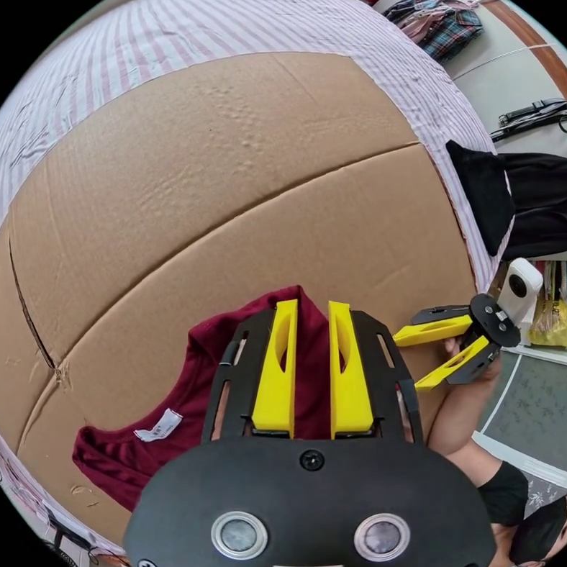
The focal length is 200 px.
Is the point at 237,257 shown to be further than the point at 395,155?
No

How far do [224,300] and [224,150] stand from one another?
0.984 feet

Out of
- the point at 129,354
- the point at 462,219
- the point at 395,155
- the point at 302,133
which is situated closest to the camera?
the point at 129,354

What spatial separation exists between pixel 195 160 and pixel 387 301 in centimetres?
53.7

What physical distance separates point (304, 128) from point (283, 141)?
0.072m

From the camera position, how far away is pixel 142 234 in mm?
325

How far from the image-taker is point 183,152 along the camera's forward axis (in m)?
0.341

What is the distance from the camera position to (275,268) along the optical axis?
39.4cm

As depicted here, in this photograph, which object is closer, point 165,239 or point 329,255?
point 165,239

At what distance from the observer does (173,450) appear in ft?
1.012

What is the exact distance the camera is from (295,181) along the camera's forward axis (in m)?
0.405

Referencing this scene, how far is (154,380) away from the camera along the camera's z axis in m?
0.320

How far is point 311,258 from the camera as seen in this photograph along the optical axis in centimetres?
41.4

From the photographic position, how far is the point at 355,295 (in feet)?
1.448

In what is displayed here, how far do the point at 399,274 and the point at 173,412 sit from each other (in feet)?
2.013

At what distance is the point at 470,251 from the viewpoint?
601 millimetres

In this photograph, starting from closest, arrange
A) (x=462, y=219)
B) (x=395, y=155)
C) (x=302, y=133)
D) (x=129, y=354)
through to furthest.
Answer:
(x=129, y=354), (x=302, y=133), (x=395, y=155), (x=462, y=219)

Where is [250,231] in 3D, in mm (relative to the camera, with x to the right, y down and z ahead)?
(-64, -99, 380)

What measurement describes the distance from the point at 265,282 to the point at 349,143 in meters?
0.416

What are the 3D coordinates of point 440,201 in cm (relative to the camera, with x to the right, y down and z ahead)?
(52.4, -29.8, 53.6)

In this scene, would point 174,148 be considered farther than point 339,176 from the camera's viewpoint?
No

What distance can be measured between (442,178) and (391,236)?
1.329 feet

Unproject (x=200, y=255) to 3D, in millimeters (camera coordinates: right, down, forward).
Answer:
(-151, -53, 355)
